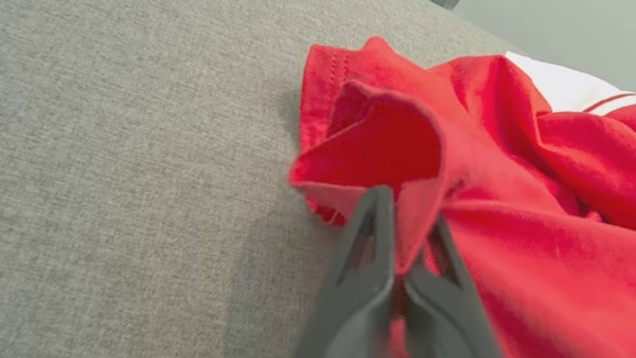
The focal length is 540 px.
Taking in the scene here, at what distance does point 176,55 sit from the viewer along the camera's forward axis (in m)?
0.214

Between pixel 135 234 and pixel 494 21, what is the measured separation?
659mm

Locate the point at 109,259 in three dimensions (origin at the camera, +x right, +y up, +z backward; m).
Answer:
(-0.057, -0.022, -0.155)

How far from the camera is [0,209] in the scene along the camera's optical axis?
0.151 meters

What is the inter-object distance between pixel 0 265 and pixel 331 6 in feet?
0.683

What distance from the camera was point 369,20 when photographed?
0.301 m

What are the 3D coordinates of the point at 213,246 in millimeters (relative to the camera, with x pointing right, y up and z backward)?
(-31, -21, -170)

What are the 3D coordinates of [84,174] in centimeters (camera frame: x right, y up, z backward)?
(-6.8, 0.1, -16.7)

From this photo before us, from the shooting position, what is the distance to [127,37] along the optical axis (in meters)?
0.209

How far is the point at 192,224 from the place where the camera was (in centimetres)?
17.1

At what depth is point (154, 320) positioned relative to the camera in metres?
0.150

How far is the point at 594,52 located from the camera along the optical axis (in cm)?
71.7

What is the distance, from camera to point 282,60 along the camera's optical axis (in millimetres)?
241

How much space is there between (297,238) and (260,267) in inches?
0.70

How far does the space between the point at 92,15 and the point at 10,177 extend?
0.079 metres

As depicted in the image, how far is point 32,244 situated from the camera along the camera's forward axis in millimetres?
149
